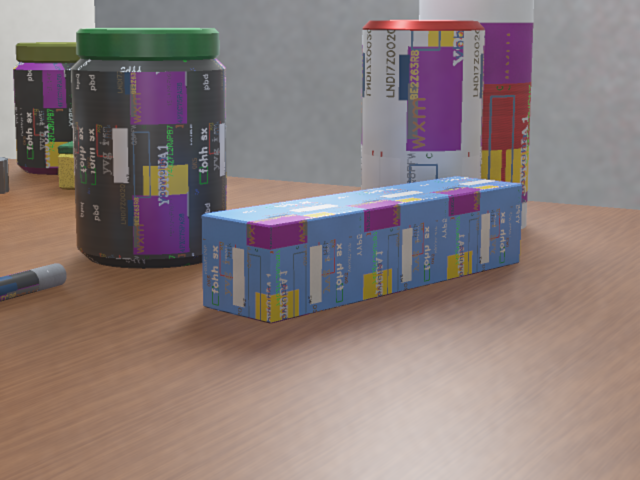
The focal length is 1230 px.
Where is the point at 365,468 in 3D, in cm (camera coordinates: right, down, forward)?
(1.3, 6.4, 34.5)

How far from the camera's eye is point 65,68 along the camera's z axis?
3.120ft

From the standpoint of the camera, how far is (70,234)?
0.708m

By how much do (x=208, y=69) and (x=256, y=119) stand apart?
71.9 centimetres

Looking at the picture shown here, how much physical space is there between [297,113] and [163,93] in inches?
27.93

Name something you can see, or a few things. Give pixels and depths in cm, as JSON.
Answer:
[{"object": "jar", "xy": [147, 143], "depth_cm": 59.6}]

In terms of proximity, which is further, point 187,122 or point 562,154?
point 562,154

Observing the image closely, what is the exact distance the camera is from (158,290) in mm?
565

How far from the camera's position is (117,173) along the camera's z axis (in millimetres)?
600

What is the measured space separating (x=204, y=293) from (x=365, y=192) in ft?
0.340

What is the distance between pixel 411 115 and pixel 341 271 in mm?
141

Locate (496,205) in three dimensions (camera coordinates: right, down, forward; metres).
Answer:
(0.087, -0.017, 0.608)

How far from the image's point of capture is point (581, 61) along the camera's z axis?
1.138 metres

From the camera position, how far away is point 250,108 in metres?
1.326

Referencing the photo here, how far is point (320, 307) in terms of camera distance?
52.5cm

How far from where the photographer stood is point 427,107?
640 millimetres

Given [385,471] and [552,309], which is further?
[552,309]

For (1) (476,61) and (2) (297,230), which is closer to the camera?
(2) (297,230)
